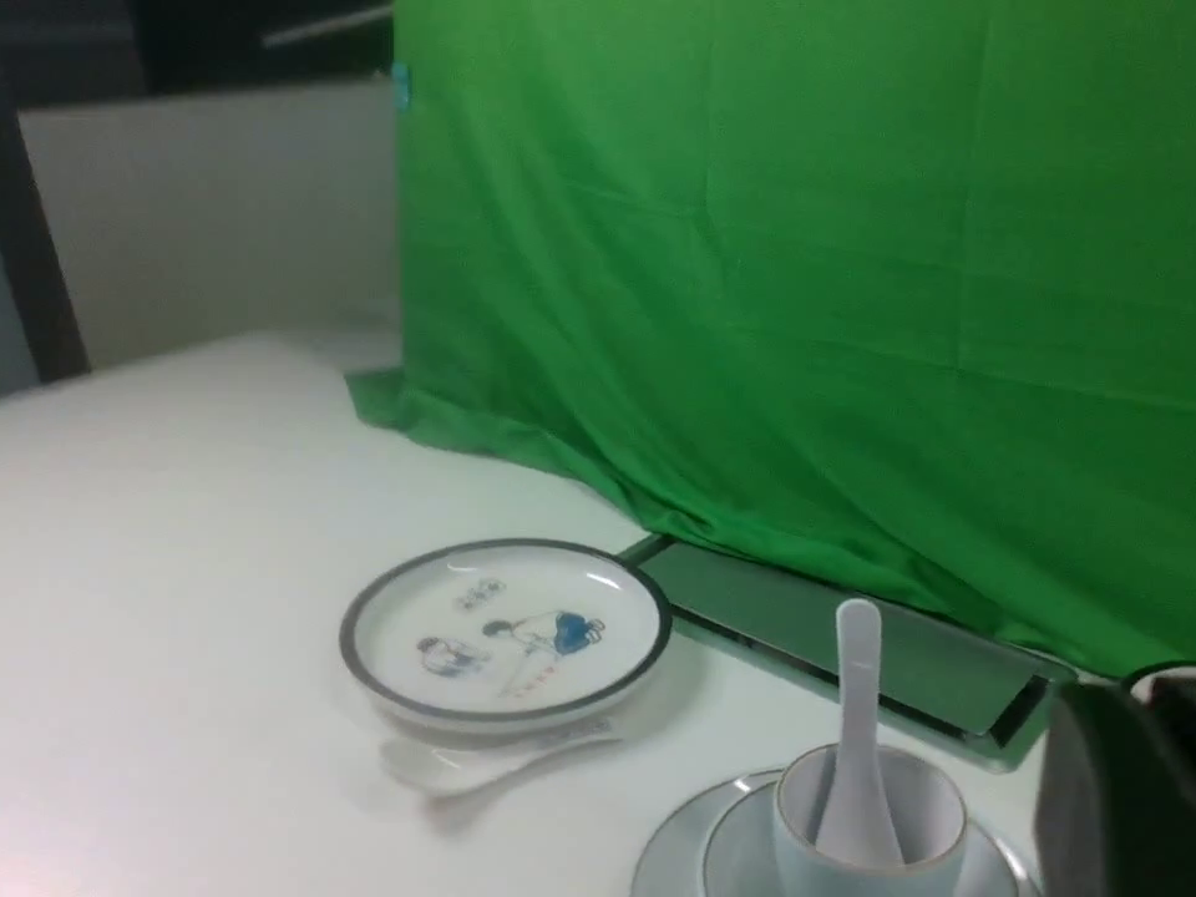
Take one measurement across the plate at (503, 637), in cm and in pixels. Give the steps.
Physical span ≈ 18.5 cm
Edges: (340, 637), (668, 637)
Span in pixels = 668 − 340 = 328 px
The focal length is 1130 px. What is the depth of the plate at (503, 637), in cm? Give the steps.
Depth = focal length × physical span ÷ span in pixels = 1130 × 18.5 ÷ 328 = 63.7 cm
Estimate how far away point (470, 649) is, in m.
0.662
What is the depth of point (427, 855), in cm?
52.3
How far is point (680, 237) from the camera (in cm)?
77.3
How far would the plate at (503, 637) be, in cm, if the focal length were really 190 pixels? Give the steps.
Depth = focal length × physical span ÷ span in pixels = 190 × 18.5 ÷ 328 = 10.7 cm
